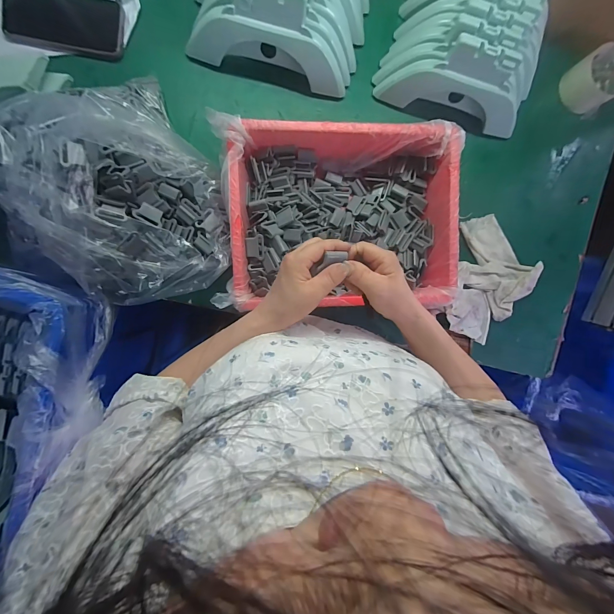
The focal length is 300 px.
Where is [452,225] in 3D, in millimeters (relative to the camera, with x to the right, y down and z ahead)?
(222, -124, 455)

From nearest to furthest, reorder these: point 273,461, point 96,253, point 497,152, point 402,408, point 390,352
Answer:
point 273,461, point 402,408, point 390,352, point 96,253, point 497,152

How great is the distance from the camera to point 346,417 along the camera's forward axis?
242mm

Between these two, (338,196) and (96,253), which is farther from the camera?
(338,196)

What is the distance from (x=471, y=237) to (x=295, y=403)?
18.40 inches

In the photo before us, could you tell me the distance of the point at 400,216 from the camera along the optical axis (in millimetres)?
507

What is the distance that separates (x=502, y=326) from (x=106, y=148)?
69.0 cm

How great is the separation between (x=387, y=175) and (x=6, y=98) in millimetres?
531

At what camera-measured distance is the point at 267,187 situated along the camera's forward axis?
484 millimetres

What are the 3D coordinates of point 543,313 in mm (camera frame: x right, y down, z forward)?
(436, 12, 550)

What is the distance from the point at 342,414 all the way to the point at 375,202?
38.1 cm

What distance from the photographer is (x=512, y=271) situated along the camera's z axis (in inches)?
21.31

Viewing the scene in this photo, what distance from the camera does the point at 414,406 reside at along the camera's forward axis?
261mm

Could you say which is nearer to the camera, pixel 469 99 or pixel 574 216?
pixel 469 99

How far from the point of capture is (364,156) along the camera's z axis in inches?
18.48

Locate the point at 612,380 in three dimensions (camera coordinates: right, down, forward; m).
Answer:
(0.994, 0.239, 0.970)

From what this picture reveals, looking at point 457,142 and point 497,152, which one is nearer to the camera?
point 457,142

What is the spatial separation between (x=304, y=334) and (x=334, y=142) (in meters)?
0.302

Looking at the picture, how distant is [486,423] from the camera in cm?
29.3

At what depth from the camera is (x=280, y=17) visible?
0.400 metres

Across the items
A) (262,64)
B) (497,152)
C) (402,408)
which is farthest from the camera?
(497,152)

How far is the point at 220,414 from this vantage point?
23.4 centimetres

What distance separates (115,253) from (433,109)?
55.7 cm
